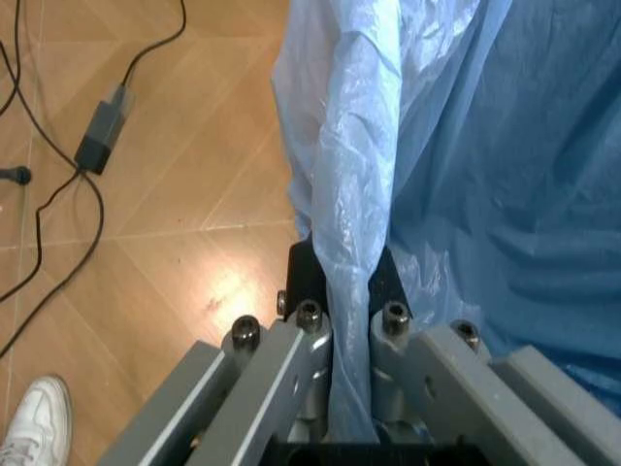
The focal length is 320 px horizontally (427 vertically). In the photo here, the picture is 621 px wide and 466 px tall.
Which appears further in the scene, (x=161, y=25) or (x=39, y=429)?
(x=161, y=25)

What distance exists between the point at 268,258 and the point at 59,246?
473mm

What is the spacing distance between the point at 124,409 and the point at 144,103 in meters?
0.540

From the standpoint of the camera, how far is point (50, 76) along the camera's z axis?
30.55 inches

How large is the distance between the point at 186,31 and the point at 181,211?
372 mm

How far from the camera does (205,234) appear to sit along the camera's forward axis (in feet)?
2.432

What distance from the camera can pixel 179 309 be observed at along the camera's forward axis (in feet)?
2.314

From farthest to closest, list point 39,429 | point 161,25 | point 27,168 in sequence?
point 161,25, point 27,168, point 39,429

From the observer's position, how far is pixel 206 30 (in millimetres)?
835

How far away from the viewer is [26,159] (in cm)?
73.5

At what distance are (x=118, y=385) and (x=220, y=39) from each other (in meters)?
0.677

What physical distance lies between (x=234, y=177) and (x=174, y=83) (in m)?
0.247

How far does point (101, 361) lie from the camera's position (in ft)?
2.203

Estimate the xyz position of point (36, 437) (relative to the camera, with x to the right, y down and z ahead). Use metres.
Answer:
(-0.523, 0.292, 0.594)

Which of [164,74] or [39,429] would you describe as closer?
[39,429]

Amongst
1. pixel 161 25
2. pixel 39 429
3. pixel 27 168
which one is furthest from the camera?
pixel 161 25

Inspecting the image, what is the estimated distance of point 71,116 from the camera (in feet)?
2.503

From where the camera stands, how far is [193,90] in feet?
2.635

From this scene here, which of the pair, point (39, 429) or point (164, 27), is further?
point (164, 27)

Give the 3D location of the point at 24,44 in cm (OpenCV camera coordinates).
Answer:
(-71.8, -35.6, 78.5)

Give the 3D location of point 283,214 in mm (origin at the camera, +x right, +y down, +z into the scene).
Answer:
(-64, -35, 766)

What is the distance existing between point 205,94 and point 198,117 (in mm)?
51

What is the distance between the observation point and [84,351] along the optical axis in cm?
67.2
